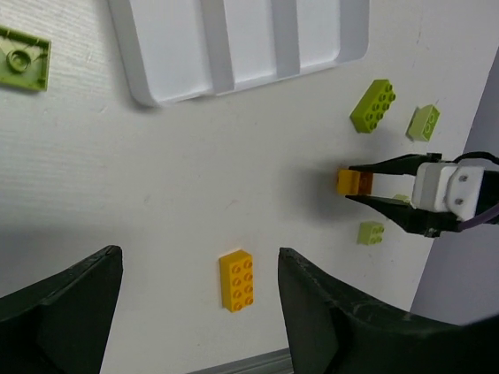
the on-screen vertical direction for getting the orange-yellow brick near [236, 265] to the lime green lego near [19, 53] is up
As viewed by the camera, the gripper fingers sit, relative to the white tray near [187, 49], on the right.
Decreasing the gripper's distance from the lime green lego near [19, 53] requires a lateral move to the left.
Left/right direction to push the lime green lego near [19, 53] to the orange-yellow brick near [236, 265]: right.
